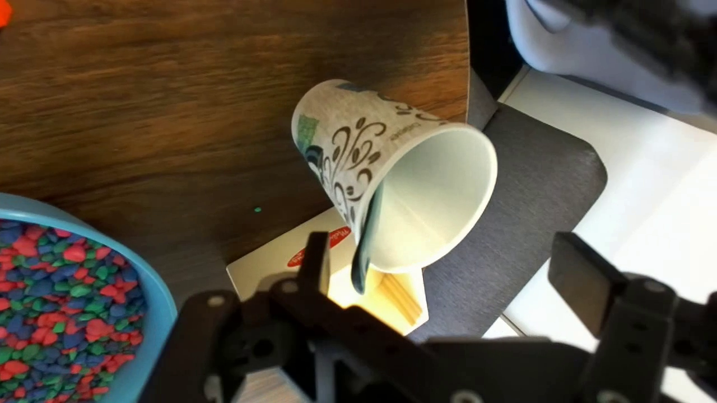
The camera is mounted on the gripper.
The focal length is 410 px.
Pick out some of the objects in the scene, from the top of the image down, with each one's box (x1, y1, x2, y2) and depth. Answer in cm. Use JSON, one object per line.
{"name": "light gray plastic chair", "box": [506, 0, 717, 114], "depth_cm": 131.8}
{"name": "dark gray chair", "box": [409, 73, 607, 341], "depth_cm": 125.3}
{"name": "patterned paper cup", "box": [292, 80, 497, 273], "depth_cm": 24.5}
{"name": "blue bowl", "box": [0, 193, 177, 403], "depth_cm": 24.4}
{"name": "colorful gravel", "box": [0, 220, 146, 403], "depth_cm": 20.8}

